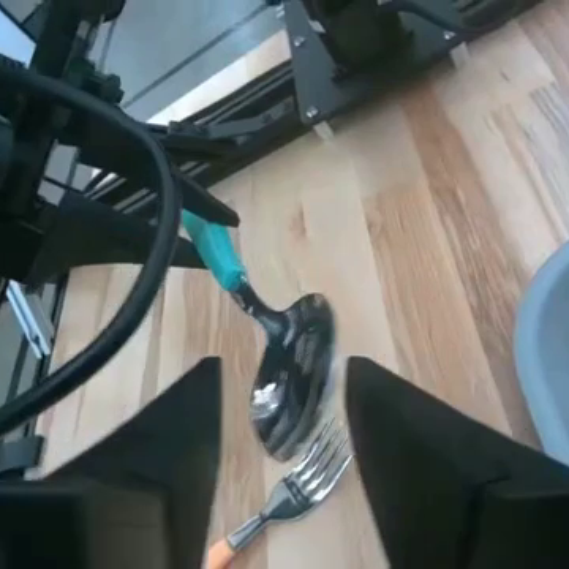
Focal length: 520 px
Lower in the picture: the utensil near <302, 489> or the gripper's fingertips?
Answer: the utensil near <302, 489>
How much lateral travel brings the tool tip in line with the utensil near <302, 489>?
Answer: right: 2.4 centimeters
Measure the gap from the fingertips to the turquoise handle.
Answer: approximately 10.4 centimeters
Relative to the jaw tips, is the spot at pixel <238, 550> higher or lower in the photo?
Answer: lower
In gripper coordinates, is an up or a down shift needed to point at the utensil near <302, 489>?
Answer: down
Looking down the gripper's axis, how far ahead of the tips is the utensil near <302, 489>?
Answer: approximately 11.9 centimeters
